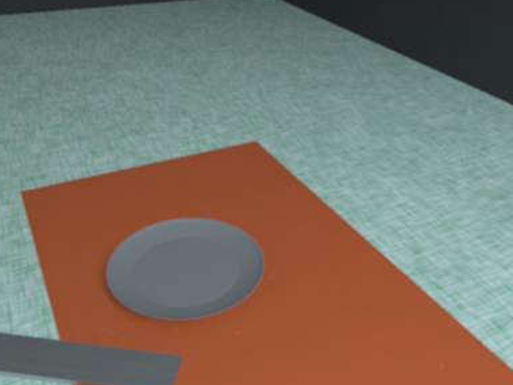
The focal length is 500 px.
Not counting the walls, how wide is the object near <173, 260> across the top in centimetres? 14.2
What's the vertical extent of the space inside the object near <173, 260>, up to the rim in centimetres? 0.8
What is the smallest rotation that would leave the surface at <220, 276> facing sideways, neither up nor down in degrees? 90
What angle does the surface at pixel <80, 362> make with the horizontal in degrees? 0
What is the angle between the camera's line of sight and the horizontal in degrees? 32
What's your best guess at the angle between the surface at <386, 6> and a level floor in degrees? 90
